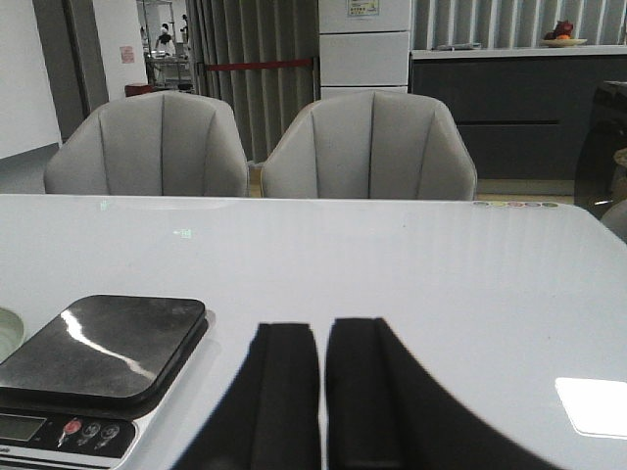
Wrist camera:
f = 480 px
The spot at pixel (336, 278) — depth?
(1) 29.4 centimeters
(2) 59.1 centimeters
2
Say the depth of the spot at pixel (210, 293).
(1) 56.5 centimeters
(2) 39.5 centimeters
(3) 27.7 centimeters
1
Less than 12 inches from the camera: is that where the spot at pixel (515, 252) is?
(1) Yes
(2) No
2
